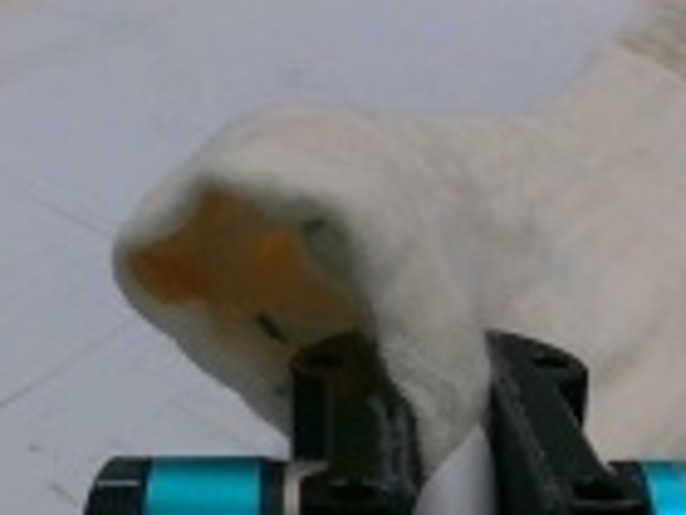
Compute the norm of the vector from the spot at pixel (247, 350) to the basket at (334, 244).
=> I don't see any basket in this image.
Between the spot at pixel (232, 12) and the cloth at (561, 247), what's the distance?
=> 33.5 cm
